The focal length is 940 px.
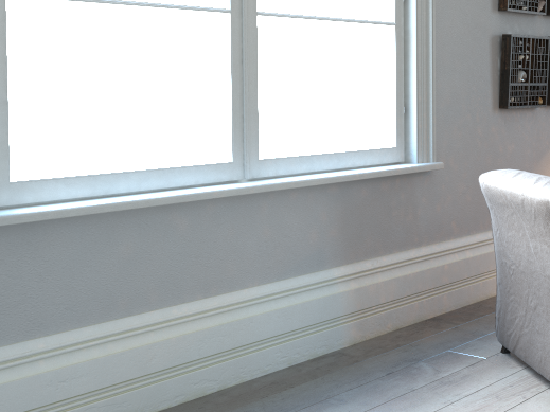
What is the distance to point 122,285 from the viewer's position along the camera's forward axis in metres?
3.33

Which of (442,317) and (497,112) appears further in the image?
(497,112)

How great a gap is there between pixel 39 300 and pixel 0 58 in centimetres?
78

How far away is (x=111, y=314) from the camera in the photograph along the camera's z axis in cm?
330

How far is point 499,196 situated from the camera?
3814 mm

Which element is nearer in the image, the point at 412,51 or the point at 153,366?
the point at 153,366

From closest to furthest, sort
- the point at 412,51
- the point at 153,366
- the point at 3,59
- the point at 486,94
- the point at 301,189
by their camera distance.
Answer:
the point at 3,59
the point at 153,366
the point at 301,189
the point at 412,51
the point at 486,94

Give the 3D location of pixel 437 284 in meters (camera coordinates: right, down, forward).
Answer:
(0.82, 0.39, 4.75)

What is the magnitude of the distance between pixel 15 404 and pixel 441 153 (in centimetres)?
260

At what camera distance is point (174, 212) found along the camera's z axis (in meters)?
3.48

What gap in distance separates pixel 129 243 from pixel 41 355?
1.62 feet

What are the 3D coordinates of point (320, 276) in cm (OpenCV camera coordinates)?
(20, 30, 410)

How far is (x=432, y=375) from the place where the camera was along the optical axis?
3800mm

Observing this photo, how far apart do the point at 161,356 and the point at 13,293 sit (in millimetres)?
650

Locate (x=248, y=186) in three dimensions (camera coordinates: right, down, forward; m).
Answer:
(-0.10, -0.08, 3.66)

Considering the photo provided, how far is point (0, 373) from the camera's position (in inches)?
117

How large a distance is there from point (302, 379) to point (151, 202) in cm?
100

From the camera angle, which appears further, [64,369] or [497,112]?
[497,112]

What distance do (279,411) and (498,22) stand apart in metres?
2.74

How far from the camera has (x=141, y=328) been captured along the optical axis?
133 inches

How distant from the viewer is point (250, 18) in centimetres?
374

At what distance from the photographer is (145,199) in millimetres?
3285

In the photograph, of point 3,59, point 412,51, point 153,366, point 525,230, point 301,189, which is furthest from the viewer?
point 412,51
